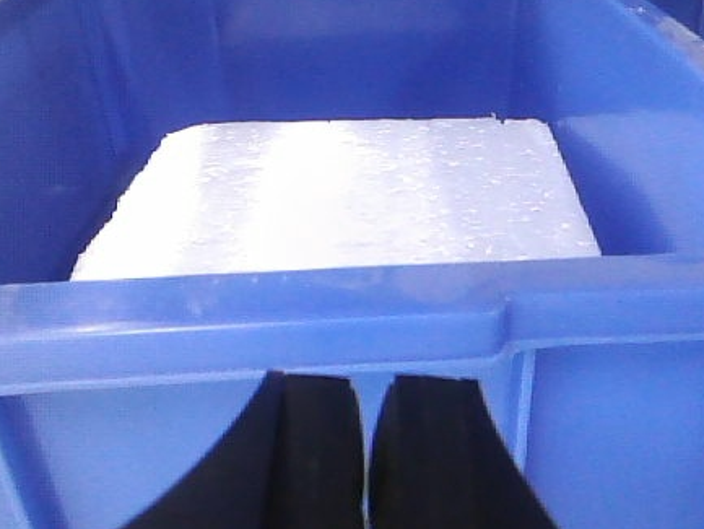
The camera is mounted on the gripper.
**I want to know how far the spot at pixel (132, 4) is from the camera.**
60.6cm

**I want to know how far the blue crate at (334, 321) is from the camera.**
17.2cm

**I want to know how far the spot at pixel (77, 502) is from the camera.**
22.3cm

